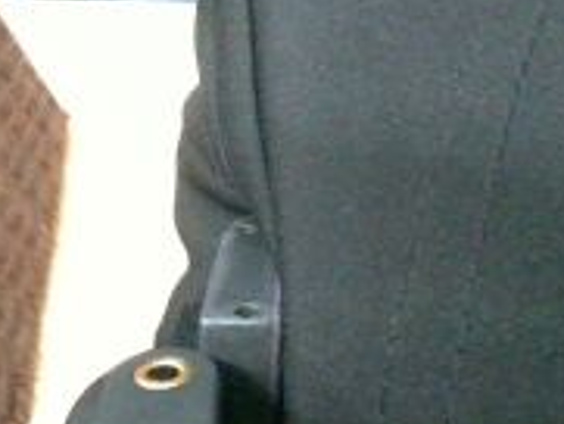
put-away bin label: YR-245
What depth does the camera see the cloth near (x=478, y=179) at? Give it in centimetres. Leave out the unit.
6.6
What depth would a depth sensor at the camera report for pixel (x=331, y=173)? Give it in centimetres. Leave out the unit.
7.2
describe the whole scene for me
a dark grey fabric item with lines of stitching fills most of the view. near the bottom left there's a dark piece with a small hole and a rounded dark piece with a brass-coloured ring. behind them is a bright white area, with a brown patterned surface along the left edge.
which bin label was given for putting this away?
the put-away bin label is YR-245.
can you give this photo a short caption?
dark stitched fabric up close
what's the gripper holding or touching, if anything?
can't tell from this view
